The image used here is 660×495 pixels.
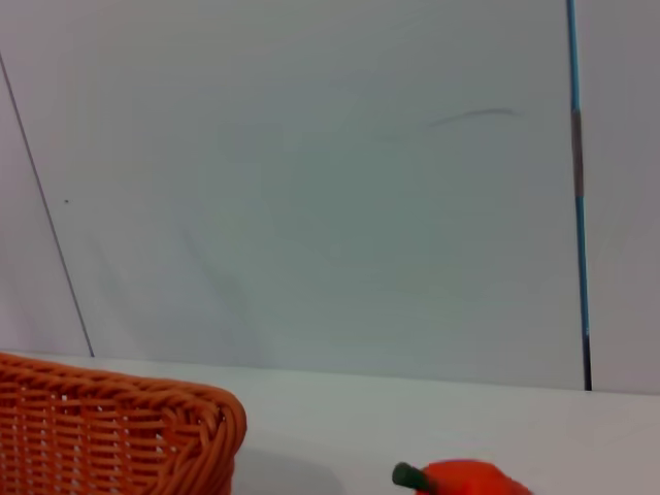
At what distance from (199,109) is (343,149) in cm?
13.9

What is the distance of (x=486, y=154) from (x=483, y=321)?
0.140 meters

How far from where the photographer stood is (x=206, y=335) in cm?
65.5

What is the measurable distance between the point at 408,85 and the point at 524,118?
86mm

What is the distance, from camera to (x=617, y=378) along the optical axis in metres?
0.485

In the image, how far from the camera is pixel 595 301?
0.468 m

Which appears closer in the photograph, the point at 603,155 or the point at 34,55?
the point at 603,155

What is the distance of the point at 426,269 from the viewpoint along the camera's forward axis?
515mm

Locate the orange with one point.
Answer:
(466, 481)

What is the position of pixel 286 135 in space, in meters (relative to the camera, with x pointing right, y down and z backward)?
(-0.042, -0.094, -0.519)

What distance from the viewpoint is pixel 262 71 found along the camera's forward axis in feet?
1.658

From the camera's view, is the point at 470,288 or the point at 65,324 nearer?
the point at 470,288

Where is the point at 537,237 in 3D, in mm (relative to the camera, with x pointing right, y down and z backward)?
(149, -8, -466)

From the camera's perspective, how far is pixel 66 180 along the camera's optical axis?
0.648 metres

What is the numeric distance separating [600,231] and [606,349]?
0.096 m

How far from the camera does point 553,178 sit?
44.4 cm

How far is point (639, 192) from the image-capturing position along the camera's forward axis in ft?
1.394
